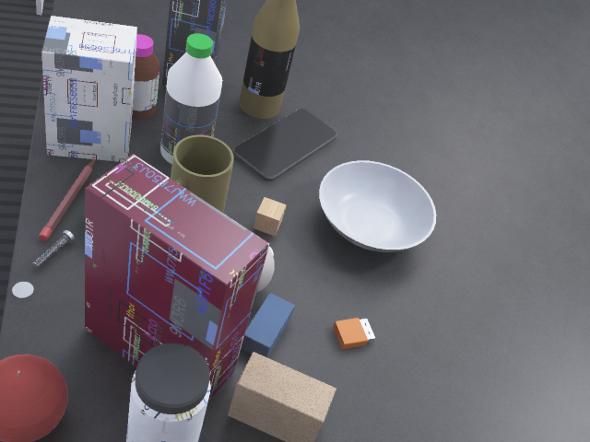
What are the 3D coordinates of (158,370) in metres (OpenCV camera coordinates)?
(-0.112, 0.123, 0.617)

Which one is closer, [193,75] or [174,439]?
[174,439]

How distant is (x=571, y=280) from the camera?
0.974 metres

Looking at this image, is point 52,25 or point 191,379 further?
point 52,25

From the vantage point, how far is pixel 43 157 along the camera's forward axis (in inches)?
36.62

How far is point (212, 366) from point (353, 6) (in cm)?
82.4

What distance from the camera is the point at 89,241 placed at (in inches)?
26.54

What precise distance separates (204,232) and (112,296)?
0.470ft

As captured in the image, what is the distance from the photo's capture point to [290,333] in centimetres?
83.0

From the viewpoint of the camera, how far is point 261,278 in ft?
2.672

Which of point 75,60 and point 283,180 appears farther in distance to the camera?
point 283,180

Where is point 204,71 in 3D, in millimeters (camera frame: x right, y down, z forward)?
(-106, -174, 876)

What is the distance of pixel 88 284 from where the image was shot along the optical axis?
0.721 metres

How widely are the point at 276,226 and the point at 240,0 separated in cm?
51.5

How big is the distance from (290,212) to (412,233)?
0.512 feet

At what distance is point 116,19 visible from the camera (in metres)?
1.150

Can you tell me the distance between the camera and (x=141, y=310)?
692 millimetres
